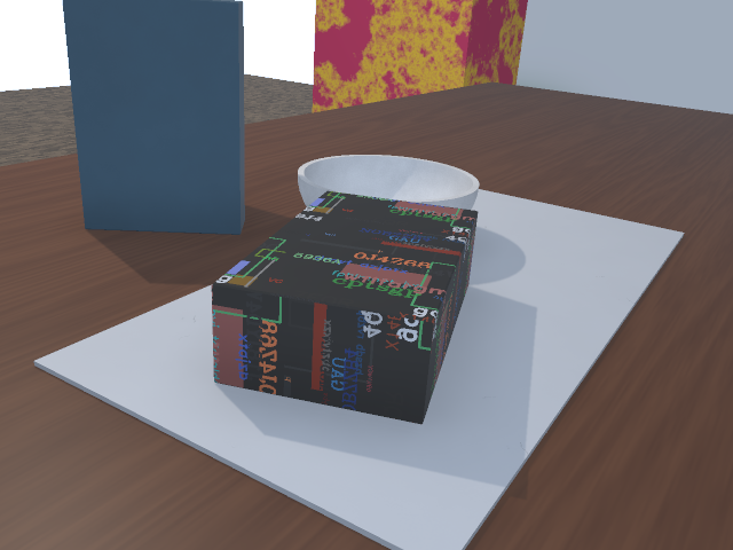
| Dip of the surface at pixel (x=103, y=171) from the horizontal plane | 90 degrees |
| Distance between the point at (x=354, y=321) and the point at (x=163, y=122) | 26.4 centimetres |
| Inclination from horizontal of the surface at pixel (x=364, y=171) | 74 degrees |
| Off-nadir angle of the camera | 67 degrees |
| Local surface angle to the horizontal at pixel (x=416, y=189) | 60 degrees |
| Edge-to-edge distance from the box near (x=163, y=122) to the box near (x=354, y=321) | 8.3 centimetres |
